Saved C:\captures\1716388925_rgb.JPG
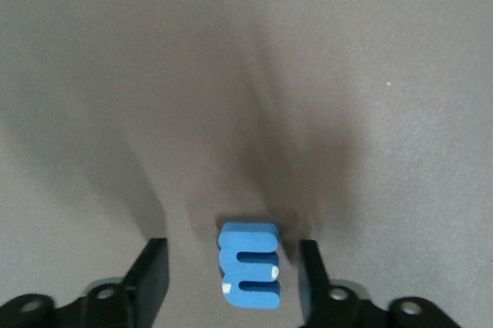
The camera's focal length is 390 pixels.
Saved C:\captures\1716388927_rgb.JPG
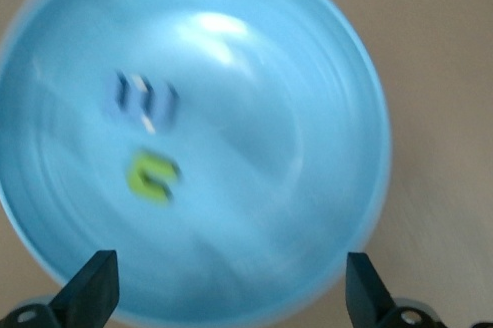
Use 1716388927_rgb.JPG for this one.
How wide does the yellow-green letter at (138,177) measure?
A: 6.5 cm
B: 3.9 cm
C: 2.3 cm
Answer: C
